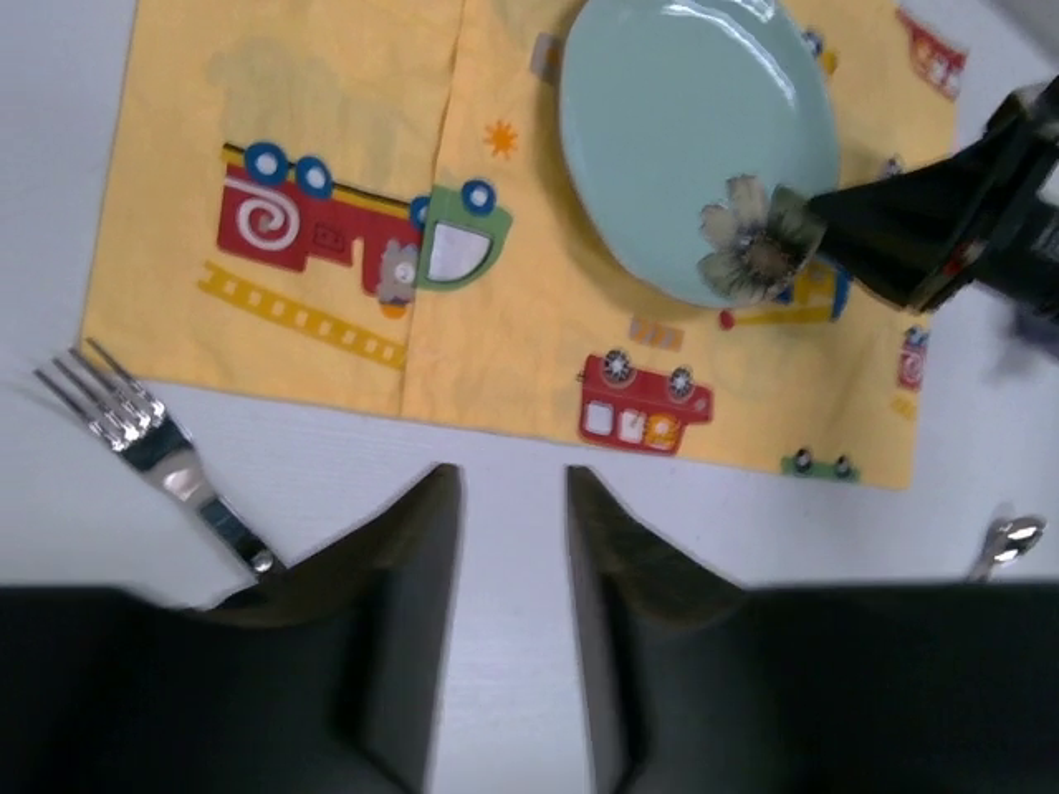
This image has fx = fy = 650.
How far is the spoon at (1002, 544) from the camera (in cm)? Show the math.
Physical span ≈ 3.8 cm
Edges: (990, 526), (1012, 559)
Span in the image = √((1012 - 990)² + (559 - 526)²) = 40 px
Distance from the camera = focal length × physical span / span in the image = 650 × 3.8 / 40 = 61.8 cm
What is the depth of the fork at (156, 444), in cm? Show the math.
Physical span ≈ 11.4 cm
Edges: (62, 357), (277, 556)
Span in the image = √((277 - 62)² + (556 - 357)²) = 293 px
Distance from the camera = focal length × physical span / span in the image = 650 × 11.4 / 293 = 25.3 cm
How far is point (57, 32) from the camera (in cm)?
23.7
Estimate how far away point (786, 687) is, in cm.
3.0
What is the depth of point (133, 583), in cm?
25.7
